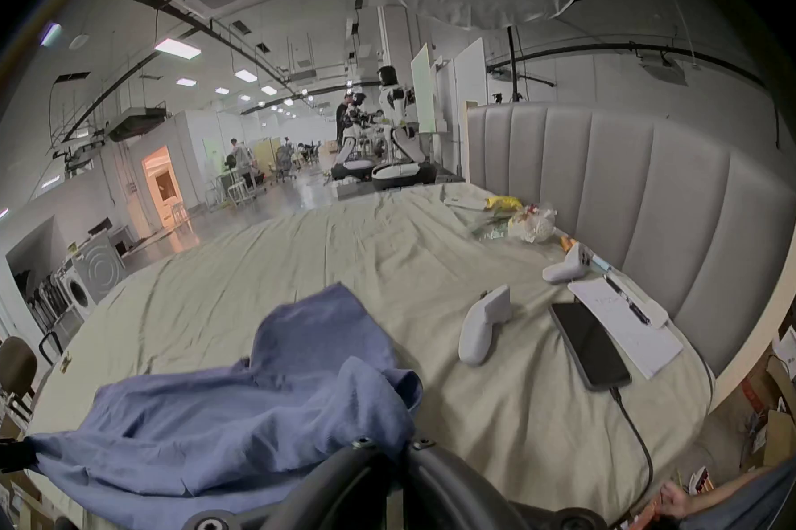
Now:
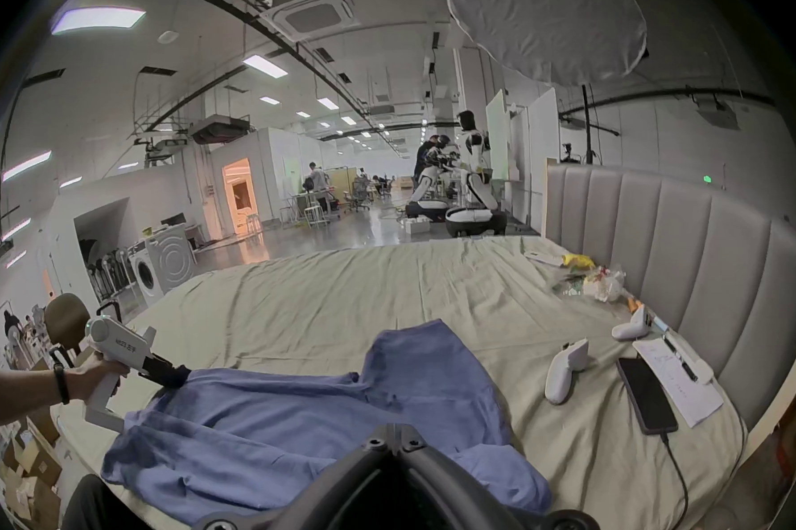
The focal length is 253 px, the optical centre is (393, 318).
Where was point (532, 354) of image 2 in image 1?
[445, 308]
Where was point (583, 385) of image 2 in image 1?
[508, 339]
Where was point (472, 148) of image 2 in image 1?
[394, 102]
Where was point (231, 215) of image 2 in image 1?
[156, 208]
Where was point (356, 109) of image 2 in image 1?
[276, 78]
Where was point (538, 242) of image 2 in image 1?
[462, 188]
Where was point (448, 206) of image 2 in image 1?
[375, 164]
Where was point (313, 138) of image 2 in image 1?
[234, 114]
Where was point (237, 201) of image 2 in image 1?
[162, 192]
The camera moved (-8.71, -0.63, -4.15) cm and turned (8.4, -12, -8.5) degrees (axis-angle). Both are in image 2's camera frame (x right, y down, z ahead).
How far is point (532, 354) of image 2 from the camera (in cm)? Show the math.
Same point in image 1: (445, 308)
Lens distortion: too large to triangulate
Estimated depth ≈ 38.9 cm
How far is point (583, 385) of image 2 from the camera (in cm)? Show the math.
Same point in image 1: (508, 339)
Lens distortion: too large to triangulate
Estimated depth ≈ 31.3 cm
